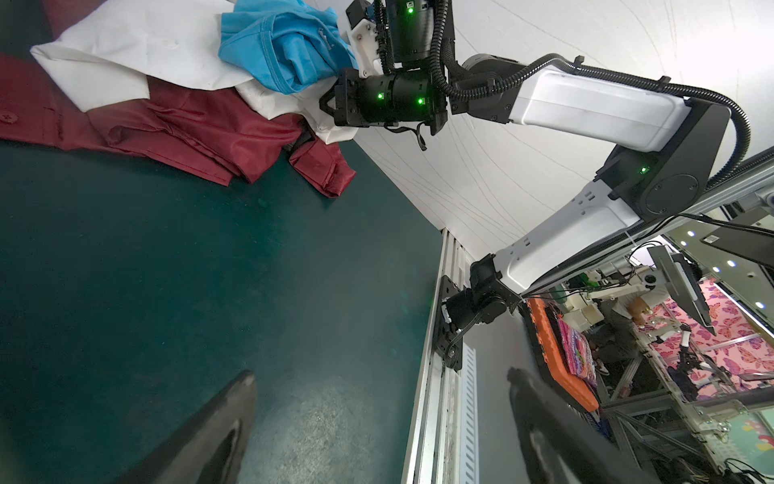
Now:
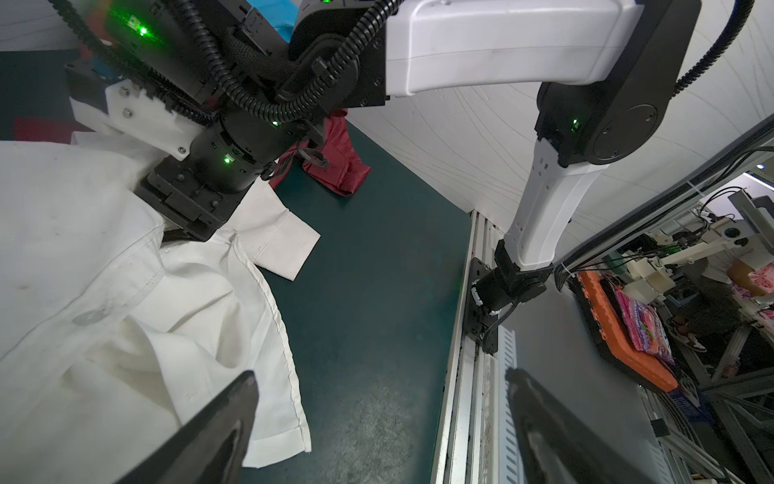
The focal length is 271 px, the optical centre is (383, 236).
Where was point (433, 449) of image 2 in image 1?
[402, 465]
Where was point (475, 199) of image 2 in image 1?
[447, 218]
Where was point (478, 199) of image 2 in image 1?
[450, 218]
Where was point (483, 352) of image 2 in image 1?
[448, 369]
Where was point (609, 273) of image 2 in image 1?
[553, 302]
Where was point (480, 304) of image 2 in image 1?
[449, 321]
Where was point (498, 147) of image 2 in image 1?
[476, 174]
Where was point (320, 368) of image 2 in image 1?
[297, 379]
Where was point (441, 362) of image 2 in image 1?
[412, 377]
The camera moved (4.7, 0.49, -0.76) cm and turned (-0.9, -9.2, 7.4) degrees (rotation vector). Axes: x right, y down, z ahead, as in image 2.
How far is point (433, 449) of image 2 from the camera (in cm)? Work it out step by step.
Match in image 1: (402, 465)
Lens distortion: small, but non-square pixels can throw off triangulation
Depth by eye ≈ 32.7 cm
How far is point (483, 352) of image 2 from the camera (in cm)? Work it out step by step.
Match in image 1: (448, 369)
Lens distortion: small, but non-square pixels can throw off triangulation
Depth by eye ≈ 46.1 cm
